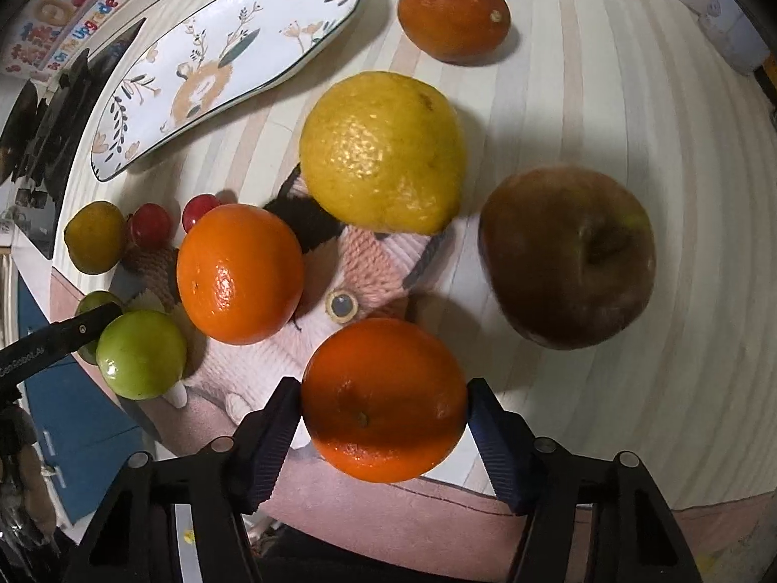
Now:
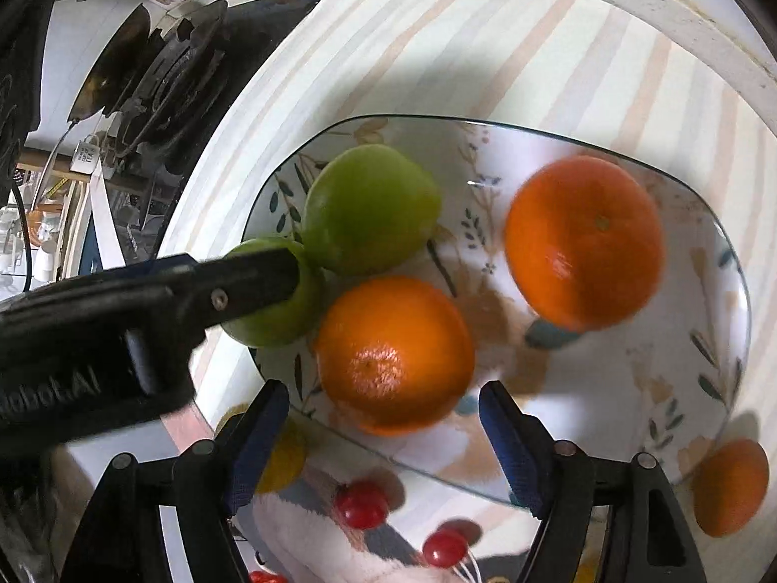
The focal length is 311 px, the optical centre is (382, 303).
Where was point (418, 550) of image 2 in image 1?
hidden
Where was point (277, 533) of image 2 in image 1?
hidden
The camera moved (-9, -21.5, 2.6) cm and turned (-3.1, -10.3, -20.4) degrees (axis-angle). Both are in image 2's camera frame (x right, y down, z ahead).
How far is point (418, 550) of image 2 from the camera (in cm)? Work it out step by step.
Match in image 1: hidden, so can't triangulate
Depth ≈ 15.2 cm
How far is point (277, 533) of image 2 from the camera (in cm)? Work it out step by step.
Match in image 1: hidden, so can't triangulate
Depth ≈ 19.9 cm
